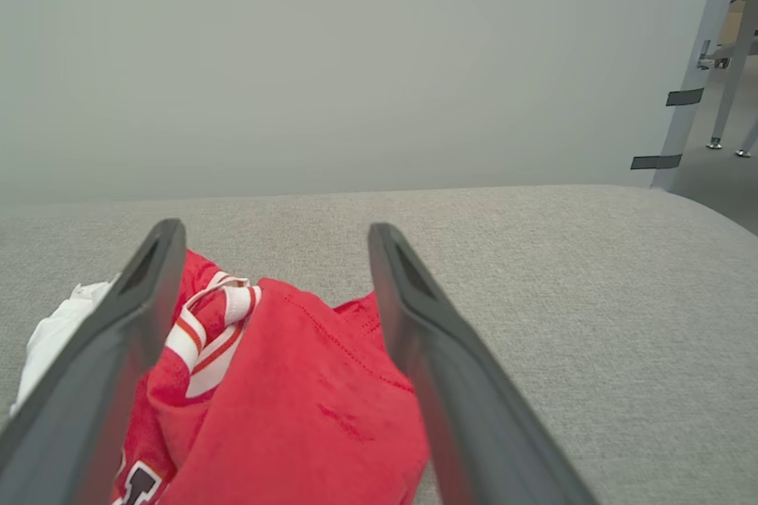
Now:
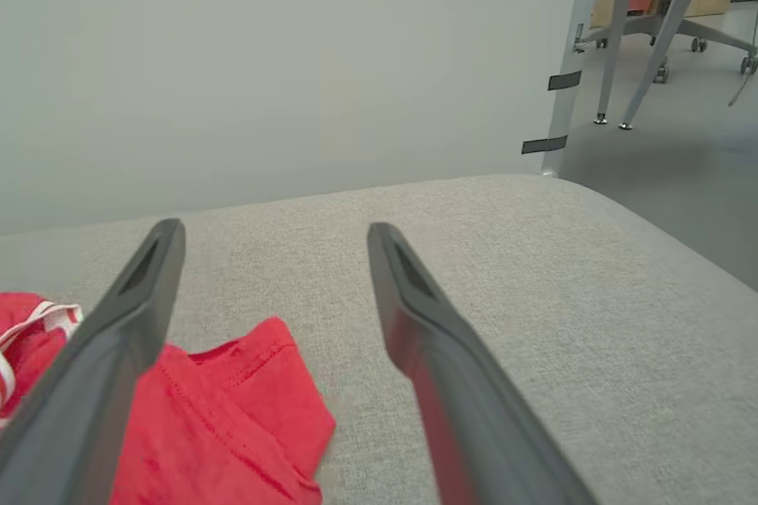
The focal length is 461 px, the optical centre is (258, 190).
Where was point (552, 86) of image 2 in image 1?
[670, 102]
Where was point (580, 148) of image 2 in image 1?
[691, 171]
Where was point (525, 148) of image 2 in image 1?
[635, 164]
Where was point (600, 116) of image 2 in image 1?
[715, 141]
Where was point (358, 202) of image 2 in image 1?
[467, 198]
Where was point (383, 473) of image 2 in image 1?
hidden
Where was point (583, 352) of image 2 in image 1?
[698, 351]
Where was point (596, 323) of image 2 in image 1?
[712, 327]
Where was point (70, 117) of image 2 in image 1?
[188, 101]
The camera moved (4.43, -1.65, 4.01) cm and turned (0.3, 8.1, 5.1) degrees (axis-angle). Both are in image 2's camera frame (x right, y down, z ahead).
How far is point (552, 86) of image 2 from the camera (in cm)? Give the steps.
In image 1: (670, 102)
Lens distortion: too large to triangulate
Depth by eye ≈ 62.7 cm
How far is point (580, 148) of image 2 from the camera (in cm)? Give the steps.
In image 1: (691, 171)
Lens distortion: too large to triangulate
Depth by eye ≈ 135.0 cm
